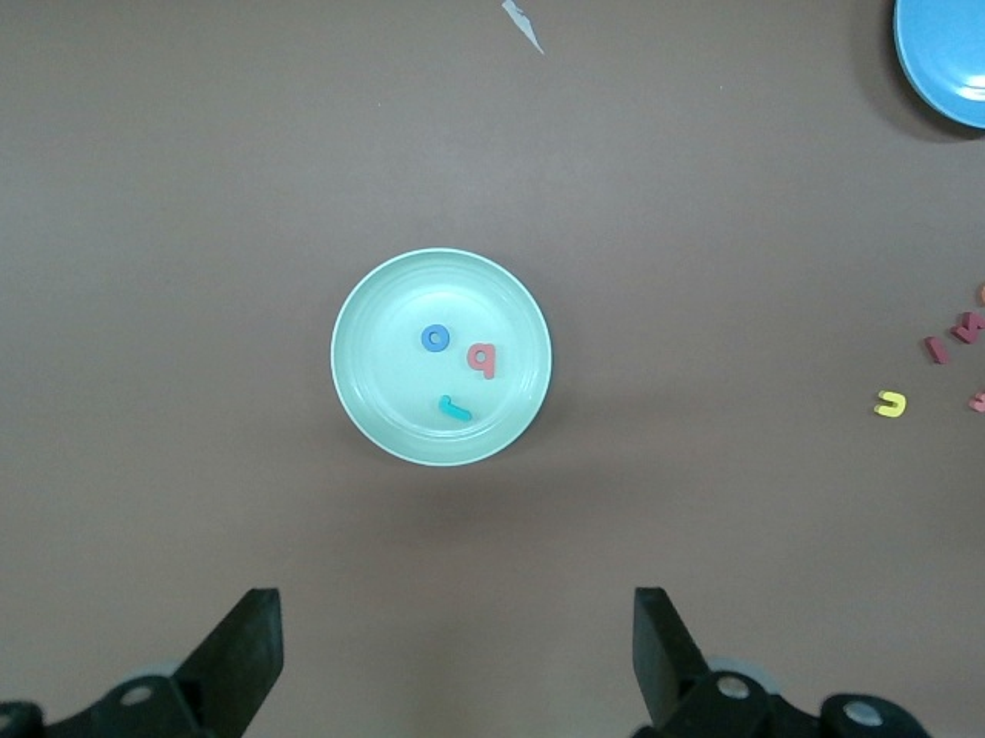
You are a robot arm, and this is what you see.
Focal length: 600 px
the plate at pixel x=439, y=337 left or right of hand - Left
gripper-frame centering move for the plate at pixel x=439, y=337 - 0.04 metres to the left, then 0.06 metres up
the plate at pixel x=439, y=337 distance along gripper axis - 0.39 metres
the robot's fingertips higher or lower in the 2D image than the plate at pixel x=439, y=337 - Lower
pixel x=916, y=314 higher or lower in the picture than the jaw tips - Higher
